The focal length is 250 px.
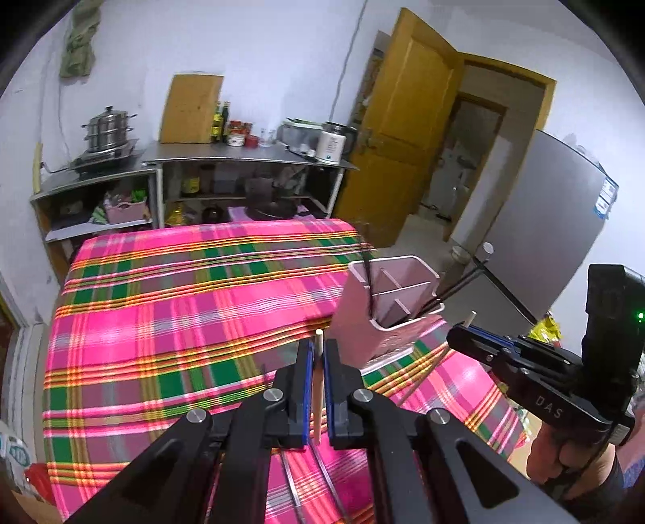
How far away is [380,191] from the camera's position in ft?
5.693

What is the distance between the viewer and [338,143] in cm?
121.2

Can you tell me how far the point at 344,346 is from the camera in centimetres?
35.8

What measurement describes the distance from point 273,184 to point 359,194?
604 mm

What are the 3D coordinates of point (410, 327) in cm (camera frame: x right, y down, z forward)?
(12.7, 6.4, 32.6)

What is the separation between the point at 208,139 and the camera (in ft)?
3.839

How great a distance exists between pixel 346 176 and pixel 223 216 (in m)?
0.849

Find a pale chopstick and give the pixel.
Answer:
(317,383)

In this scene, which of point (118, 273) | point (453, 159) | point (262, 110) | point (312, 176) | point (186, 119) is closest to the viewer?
point (118, 273)

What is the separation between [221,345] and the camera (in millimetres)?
330

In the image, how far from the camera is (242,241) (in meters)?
0.541

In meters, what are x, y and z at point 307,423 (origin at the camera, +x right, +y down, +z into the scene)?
(-0.004, 0.046, 0.071)

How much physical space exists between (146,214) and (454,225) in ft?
10.584

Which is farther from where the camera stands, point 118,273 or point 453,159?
point 453,159

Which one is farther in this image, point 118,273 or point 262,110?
point 262,110

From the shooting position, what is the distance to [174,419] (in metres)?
0.228

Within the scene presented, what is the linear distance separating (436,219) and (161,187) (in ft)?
12.307

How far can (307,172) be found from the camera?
64.96 inches
